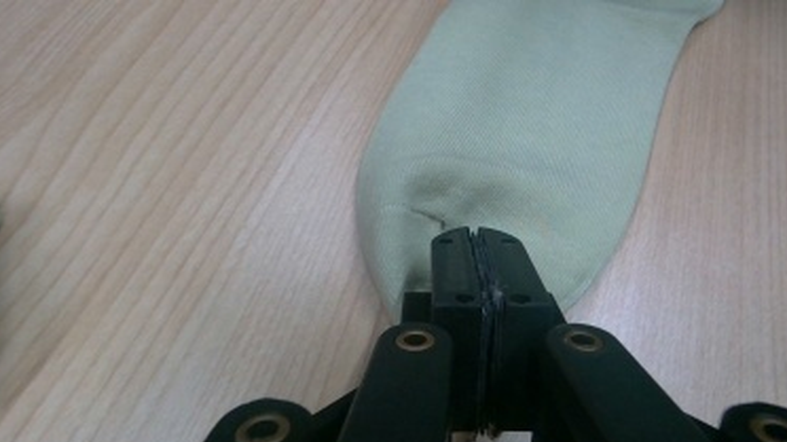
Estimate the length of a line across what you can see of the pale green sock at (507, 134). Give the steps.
Real size ≈ 7.8 cm
Endpoints: (395, 87), (637, 190)
Apparent size = √((637 - 395)² + (190 - 87)²) = 263 px
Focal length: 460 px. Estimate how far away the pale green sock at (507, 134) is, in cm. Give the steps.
Depth = focal length · real size / apparent size = 460 · 7.8 / 263 = 13.6 cm
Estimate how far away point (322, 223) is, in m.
0.12
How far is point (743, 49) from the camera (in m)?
0.16
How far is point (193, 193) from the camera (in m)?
0.13
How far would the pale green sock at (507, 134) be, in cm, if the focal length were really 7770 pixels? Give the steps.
Depth = focal length · real size / apparent size = 7770 · 7.8 / 263 = 230.4 cm
